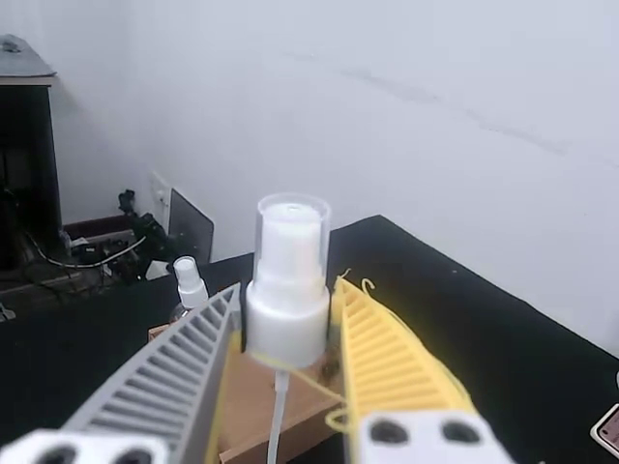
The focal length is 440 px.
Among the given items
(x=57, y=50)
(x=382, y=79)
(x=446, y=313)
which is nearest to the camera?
(x=446, y=313)

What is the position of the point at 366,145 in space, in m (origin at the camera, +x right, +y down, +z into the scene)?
(0.129, -0.156, 0.839)

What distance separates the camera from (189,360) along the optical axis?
9.6 cm

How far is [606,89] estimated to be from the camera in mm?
540

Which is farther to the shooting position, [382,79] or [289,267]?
[382,79]

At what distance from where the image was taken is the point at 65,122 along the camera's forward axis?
166.7 centimetres

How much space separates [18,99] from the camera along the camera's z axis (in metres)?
1.505

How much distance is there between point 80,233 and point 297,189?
1.206 m

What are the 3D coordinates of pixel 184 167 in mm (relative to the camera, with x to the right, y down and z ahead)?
(-371, -191, 1422)

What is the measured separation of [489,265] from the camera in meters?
0.701

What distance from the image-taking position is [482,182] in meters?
0.683

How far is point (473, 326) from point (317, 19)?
634 mm

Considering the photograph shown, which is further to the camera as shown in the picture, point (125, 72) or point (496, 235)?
point (125, 72)

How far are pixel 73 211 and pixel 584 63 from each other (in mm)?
1811

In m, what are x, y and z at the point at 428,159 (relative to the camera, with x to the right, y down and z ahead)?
(0.220, -0.115, 0.744)

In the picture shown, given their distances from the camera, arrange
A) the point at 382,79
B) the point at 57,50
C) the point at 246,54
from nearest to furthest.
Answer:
the point at 382,79 < the point at 246,54 < the point at 57,50

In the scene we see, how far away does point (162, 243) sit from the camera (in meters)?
1.646

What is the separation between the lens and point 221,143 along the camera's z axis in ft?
4.007

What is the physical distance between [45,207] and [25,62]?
0.531 m

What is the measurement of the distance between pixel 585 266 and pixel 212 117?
3.157 feet

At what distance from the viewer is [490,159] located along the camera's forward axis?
66.5 cm

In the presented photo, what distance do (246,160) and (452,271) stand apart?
633 mm

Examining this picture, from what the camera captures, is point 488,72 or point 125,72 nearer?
point 488,72
